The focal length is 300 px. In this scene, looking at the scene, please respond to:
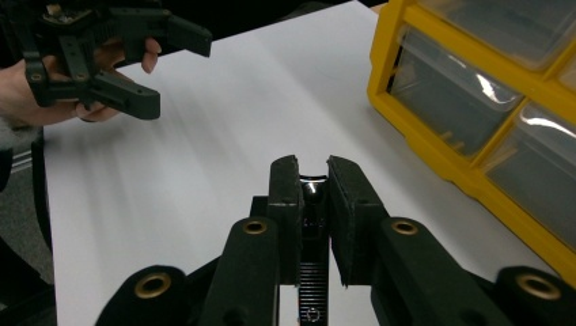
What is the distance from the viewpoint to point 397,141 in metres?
0.31

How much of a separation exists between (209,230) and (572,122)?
267 mm

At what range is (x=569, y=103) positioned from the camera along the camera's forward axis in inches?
6.90

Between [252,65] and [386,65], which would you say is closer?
[386,65]

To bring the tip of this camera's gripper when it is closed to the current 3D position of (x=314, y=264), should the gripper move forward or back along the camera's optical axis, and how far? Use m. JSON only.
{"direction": "back", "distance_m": 0.029}

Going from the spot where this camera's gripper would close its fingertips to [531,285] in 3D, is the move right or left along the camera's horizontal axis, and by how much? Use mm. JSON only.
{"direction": "right", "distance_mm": 37}

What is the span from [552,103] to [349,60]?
0.26 metres

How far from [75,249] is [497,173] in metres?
0.36

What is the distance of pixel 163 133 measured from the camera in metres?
0.33

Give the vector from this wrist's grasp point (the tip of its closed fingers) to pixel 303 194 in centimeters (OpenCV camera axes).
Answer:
(-0.4, 0.1, -2.4)

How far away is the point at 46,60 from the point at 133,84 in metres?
0.06

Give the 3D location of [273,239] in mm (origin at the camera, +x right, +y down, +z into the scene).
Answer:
(-3, 17, 66)

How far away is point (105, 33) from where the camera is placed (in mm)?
232

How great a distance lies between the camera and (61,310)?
222mm

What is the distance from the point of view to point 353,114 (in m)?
0.34

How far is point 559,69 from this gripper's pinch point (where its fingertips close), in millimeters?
182

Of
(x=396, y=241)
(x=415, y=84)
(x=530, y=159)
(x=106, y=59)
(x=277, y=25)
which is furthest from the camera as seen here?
(x=277, y=25)

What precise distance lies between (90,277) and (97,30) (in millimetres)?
195

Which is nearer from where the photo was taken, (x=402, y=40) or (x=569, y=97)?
(x=569, y=97)

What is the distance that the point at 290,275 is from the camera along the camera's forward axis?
7.7 cm

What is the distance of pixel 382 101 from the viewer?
317 millimetres

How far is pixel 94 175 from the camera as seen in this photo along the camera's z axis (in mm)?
296

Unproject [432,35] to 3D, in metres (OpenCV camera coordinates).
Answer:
(0.119, -0.104, 0.238)

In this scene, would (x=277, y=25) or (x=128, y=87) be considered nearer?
(x=128, y=87)

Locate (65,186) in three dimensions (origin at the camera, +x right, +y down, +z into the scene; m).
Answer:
(-0.218, 0.023, 0.288)

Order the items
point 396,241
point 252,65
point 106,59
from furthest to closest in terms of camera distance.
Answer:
1. point 252,65
2. point 106,59
3. point 396,241

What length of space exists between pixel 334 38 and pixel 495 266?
1.147ft
